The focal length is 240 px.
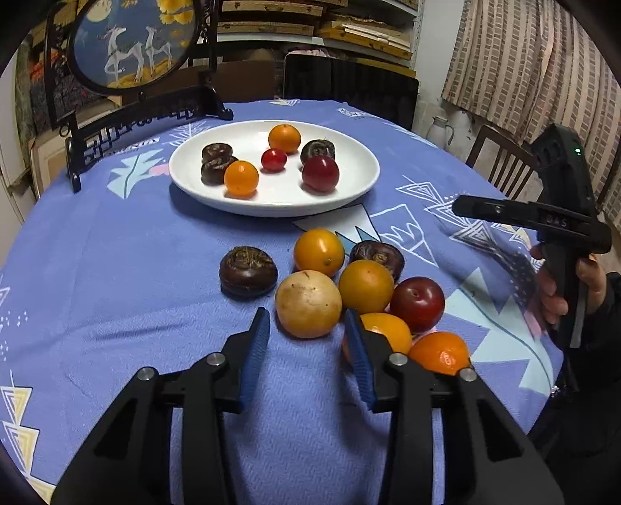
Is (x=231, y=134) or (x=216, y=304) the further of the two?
(x=231, y=134)

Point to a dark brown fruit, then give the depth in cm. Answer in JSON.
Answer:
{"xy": [248, 272], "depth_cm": 15.1}

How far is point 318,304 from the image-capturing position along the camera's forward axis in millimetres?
131

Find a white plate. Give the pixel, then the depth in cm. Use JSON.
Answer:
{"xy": [351, 194], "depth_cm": 20.6}

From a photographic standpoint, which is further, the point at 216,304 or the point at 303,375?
the point at 216,304

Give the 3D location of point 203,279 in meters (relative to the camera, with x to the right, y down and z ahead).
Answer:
(-0.077, 0.018, 0.166)

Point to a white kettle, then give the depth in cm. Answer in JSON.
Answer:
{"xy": [441, 130], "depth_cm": 117.9}

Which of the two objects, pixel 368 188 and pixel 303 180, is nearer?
pixel 368 188

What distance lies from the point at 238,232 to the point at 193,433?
17.8 cm

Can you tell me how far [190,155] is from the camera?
10.46 inches

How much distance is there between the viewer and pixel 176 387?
64mm

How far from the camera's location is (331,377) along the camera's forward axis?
127mm

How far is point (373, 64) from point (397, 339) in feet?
5.335

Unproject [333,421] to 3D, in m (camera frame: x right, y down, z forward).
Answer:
(0.014, 0.090, 0.107)

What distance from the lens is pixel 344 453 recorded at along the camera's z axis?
3.66 inches

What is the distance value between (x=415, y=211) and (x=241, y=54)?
1312mm

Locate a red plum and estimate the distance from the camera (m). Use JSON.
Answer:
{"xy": [417, 304], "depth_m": 0.133}

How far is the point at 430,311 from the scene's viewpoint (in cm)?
13.1

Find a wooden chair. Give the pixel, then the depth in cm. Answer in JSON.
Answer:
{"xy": [501, 155], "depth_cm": 59.0}

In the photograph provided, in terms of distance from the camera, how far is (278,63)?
96.5 centimetres

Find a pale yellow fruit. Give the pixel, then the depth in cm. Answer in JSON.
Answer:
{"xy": [309, 303], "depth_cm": 13.1}

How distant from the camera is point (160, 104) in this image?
1.197ft

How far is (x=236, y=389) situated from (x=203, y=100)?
620mm
